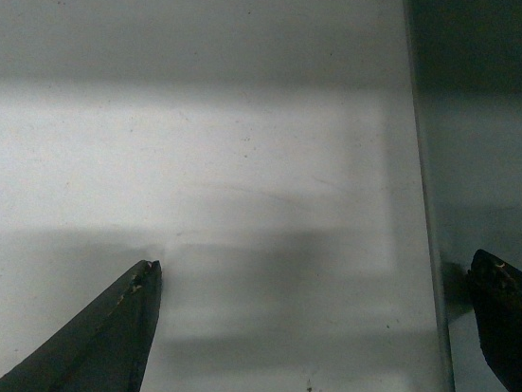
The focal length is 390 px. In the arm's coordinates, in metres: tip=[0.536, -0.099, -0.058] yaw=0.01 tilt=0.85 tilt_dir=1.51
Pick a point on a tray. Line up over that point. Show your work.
Tray: at (250, 166)
Spot straight below the gripper: (309, 274)
Gap right in the picture ≈ -0.016 m
Gap up in the picture ≈ 0.031 m
Picture right, in the arm's axes = (cos(yaw), sin(yaw)) = (cos(0.01), sin(0.01)) = (1.000, 0.010)
Picture up, in the arm's axes = (-sin(yaw), cos(yaw)) = (-0.010, 1.000)
Move = gap right × picture right + gap up × picture up = -0.016 × (1.000, 0.010) + 0.031 × (-0.010, 1.000) = (-0.016, 0.031) m
Target = tip + move = (0.536, -0.099) + (-0.016, 0.031) = (0.520, -0.068) m
Distance to move = √((-0.016)² + 0.031²) = 0.035 m
Lined up already (within 0.02 m)? 0.035 ≥ 0.02, so no
